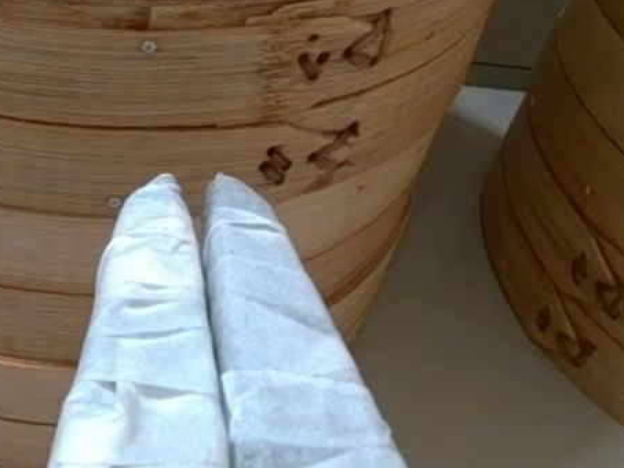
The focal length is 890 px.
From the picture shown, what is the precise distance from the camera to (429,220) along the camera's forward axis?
1.256 feet

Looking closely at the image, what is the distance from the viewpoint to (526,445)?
0.32 meters

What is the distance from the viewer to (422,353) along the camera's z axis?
33.5cm

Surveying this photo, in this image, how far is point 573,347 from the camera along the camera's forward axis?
0.33 metres

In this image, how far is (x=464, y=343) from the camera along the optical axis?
343 mm

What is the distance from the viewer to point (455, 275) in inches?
14.31

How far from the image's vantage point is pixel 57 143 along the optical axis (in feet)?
0.53

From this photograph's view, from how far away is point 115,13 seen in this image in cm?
14.3
